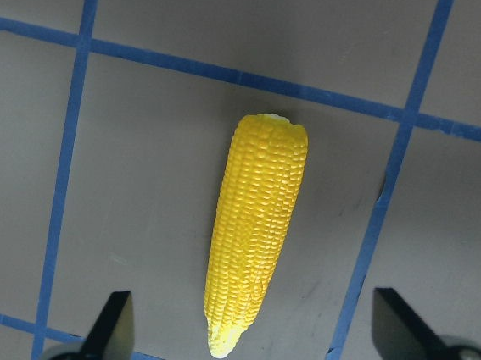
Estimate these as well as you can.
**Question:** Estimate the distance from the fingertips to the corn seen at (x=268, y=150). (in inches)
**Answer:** Around 4.0 in.

